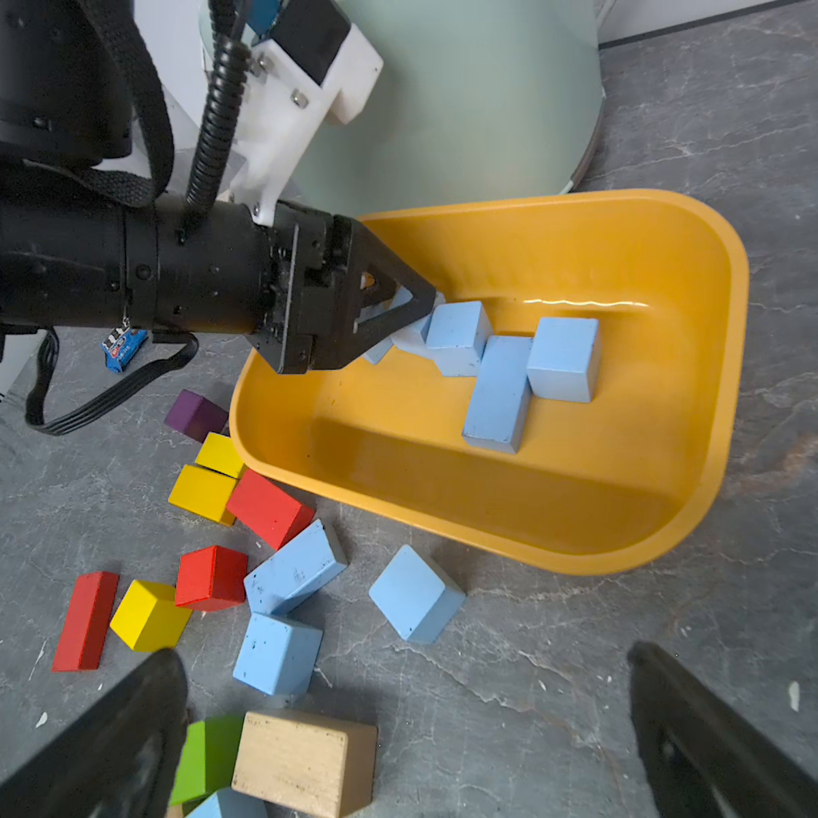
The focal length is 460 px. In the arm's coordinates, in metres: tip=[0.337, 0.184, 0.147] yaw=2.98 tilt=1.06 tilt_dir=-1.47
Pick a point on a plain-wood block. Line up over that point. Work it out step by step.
Plain-wood block: at (303, 768)
Going straight down, the gripper lands at: (537, 686)
Offset right in the image ≈ -0.101 m
Offset up in the image ≈ -0.031 m
Image right, in the arm's axes = (cos(yaw), sin(yaw)) = (cos(2.98), sin(2.98)) = (-0.987, 0.161)
Image up, in the arm's axes = (-sin(yaw), cos(yaw)) = (-0.161, -0.987)
Move = offset right × image right + offset up × image up = -0.101 × (-0.987, 0.161) + (-0.031) × (-0.161, -0.987) = (0.105, 0.014) m
Goal = tip + move = (0.337, 0.184) + (0.105, 0.014) = (0.442, 0.198) m
Distance to move = √(0.105² + 0.014²) = 0.106 m
Already lined up (within 0.02 m)? 0.106 ≥ 0.02, so no
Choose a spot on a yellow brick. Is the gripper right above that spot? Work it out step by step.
Yellow brick: at (148, 623)
Going straight down, the gripper lands at: (537, 686)
Offset right in the image ≈ -0.225 m
Offset up in the image ≈ 0.029 m
Image right, in the arm's axes = (cos(yaw), sin(yaw)) = (cos(2.98), sin(2.98)) = (-0.987, 0.161)
Image up, in the arm's axes = (-sin(yaw), cos(yaw)) = (-0.161, -0.987)
Move = offset right × image right + offset up × image up = -0.225 × (-0.987, 0.161) + 0.029 × (-0.161, -0.987) = (0.217, -0.065) m
Goal = tip + move = (0.337, 0.184) + (0.217, -0.065) = (0.554, 0.119) m
Distance to move = √(0.217² + (-0.065)²) = 0.227 m
Lined up (within 0.02 m)? 0.227 ≥ 0.02, so no
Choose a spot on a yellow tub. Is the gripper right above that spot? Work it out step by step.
Yellow tub: at (607, 487)
Going straight down, the gripper lands at: (537, 686)
Offset right in the image ≈ 0.045 m
Offset up in the image ≈ 0.077 m
Image right, in the arm's axes = (cos(yaw), sin(yaw)) = (cos(2.98), sin(2.98)) = (-0.987, 0.161)
Image up, in the arm's axes = (-sin(yaw), cos(yaw)) = (-0.161, -0.987)
Move = offset right × image right + offset up × image up = 0.045 × (-0.987, 0.161) + 0.077 × (-0.161, -0.987) = (-0.057, -0.069) m
Goal = tip + move = (0.337, 0.184) + (-0.057, -0.069) = (0.280, 0.115) m
Distance to move = √((-0.057)² + (-0.069)²) = 0.089 m
Lined up (within 0.02 m)? 0.089 ≥ 0.02, so no
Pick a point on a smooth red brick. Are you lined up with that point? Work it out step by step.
Smooth red brick: at (80, 645)
Going straight down, the gripper lands at: (537, 686)
Offset right in the image ≈ -0.303 m
Offset up in the image ≈ 0.020 m
Image right, in the arm's axes = (cos(yaw), sin(yaw)) = (cos(2.98), sin(2.98)) = (-0.987, 0.161)
Image up, in the arm's axes = (-sin(yaw), cos(yaw)) = (-0.161, -0.987)
Move = offset right × image right + offset up × image up = -0.303 × (-0.987, 0.161) + 0.020 × (-0.161, -0.987) = (0.296, -0.069) m
Goal = tip + move = (0.337, 0.184) + (0.296, -0.069) = (0.633, 0.115) m
Distance to move = √(0.296² + (-0.069)²) = 0.304 m
Lined up (within 0.02 m)? 0.304 ≥ 0.02, so no
